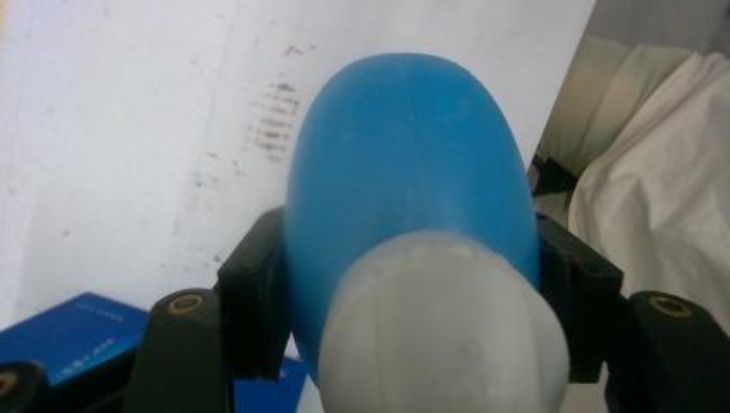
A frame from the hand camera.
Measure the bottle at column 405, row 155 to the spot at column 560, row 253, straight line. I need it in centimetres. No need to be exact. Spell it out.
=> four centimetres
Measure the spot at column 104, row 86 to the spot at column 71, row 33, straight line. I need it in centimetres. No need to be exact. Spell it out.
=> five centimetres
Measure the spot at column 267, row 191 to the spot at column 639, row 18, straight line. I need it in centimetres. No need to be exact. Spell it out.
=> one hundred fifteen centimetres
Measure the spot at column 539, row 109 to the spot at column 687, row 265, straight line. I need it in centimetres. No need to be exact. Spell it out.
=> twenty-two centimetres
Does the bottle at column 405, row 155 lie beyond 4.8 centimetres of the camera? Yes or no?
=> yes
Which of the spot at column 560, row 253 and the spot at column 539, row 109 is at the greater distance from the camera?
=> the spot at column 539, row 109
